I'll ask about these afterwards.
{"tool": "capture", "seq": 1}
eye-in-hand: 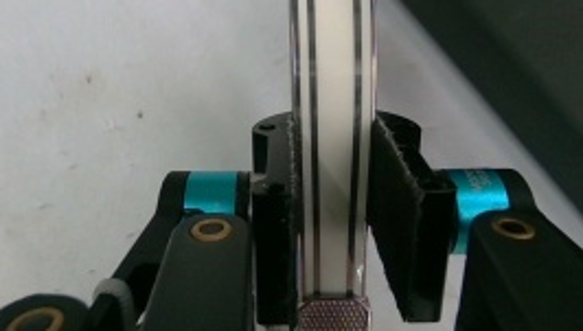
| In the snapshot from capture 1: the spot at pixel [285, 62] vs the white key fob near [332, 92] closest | white key fob near [332, 92] |
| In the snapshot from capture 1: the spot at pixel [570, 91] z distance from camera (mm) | 141 |
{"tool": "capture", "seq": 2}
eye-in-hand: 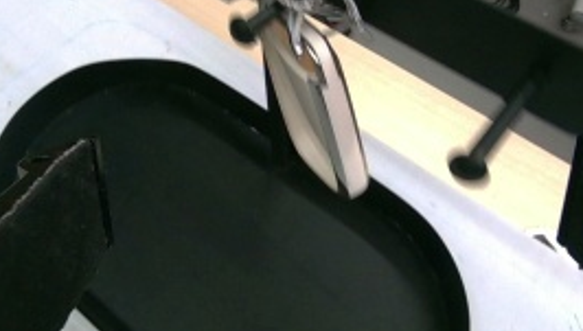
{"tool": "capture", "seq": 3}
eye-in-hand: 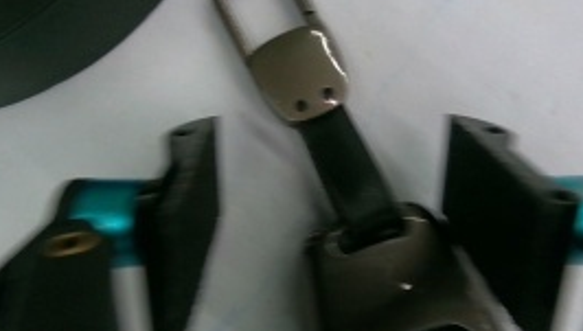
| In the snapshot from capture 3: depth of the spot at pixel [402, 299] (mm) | 95 |
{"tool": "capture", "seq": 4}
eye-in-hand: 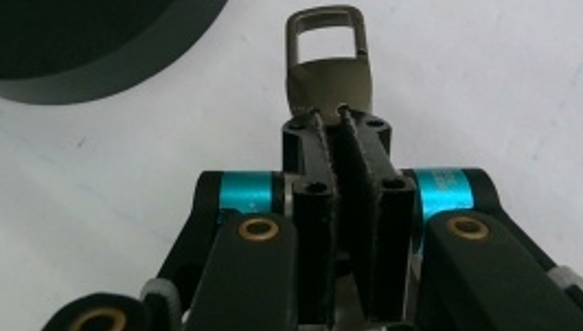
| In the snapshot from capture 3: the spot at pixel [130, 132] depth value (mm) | 114 |
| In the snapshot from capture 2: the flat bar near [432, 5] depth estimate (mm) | 128 |
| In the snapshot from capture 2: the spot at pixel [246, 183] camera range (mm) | 307 |
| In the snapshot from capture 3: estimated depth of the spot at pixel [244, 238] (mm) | 113 |
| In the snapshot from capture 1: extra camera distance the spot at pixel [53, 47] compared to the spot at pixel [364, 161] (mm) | 47 |
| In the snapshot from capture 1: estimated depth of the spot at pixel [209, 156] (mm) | 135 |
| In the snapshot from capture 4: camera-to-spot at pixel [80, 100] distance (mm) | 182 |
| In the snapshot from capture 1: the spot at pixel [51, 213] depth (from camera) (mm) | 134 |
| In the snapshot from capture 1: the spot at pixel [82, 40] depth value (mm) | 141 |
